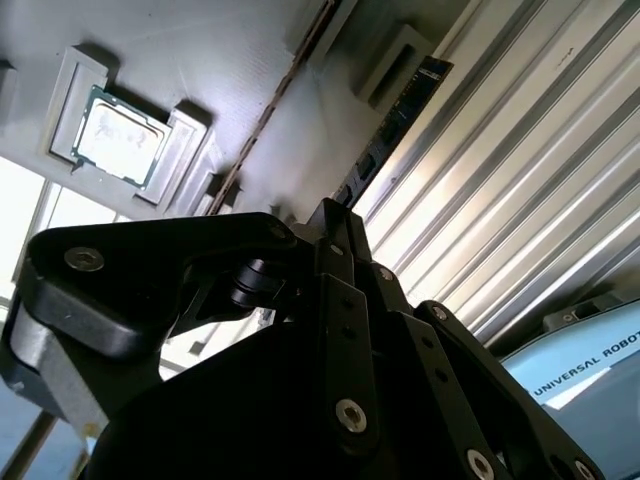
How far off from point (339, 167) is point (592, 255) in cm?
17.8

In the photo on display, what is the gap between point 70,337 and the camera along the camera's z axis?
68 millimetres

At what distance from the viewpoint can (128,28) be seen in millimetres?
173

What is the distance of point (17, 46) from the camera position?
17.4 centimetres

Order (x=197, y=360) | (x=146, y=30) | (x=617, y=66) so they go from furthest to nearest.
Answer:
(x=197, y=360)
(x=617, y=66)
(x=146, y=30)

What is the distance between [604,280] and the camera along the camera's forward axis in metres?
0.264

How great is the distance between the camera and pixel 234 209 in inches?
8.63

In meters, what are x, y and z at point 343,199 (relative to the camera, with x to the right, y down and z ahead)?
(0.010, -0.016, 0.159)

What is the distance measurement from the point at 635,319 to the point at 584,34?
16.6cm

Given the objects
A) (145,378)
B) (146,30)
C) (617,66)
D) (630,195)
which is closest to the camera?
(145,378)

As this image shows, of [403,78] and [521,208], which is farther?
[521,208]

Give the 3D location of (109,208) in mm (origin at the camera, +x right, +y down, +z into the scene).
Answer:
(-116, -17, 217)

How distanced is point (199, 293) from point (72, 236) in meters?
0.030

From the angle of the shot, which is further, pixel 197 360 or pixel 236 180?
pixel 197 360

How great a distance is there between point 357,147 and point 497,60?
0.261 ft

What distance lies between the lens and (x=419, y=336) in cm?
9.0

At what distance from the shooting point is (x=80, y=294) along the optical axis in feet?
0.216

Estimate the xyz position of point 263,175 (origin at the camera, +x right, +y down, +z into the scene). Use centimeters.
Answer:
(-2.9, -3.4, 21.0)

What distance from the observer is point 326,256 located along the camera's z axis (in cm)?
11.1

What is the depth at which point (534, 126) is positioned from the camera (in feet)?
0.686

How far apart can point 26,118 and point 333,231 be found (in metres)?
0.167

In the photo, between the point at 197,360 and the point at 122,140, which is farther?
the point at 197,360

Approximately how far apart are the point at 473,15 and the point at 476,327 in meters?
0.197
